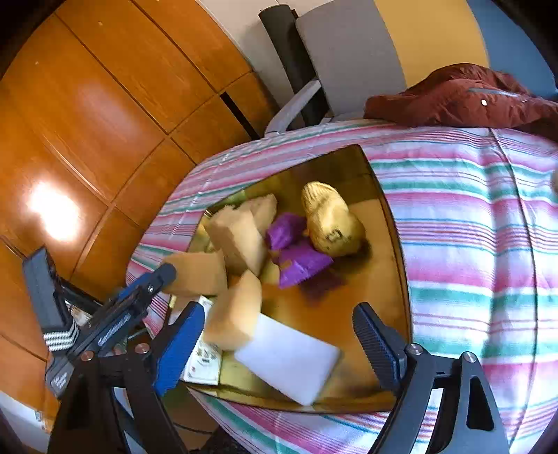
Question: distance from the spot at pixel 324,205 to the spot at pixel 207,258 (meters)? Just the number.
Answer: 0.132

Question: If you measured from the camera, how much farther would the spot at pixel 225,116 be than the spot at pixel 204,162 (meters)? Just the number.
Answer: 0.256

Question: Find a white block. Give the pixel, then the depth in meters.
Answer: 289,359, 0.170 meters

